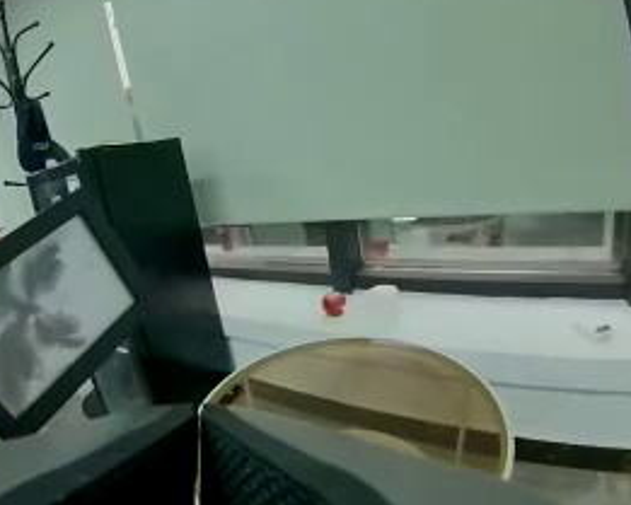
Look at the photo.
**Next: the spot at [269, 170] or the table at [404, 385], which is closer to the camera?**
the table at [404, 385]

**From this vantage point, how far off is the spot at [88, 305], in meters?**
0.222 m

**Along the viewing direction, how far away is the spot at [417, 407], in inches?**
35.8 in

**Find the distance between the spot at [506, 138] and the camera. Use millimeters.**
910 mm

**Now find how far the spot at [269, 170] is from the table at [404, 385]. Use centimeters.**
78.2 cm

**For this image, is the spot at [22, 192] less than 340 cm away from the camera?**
yep

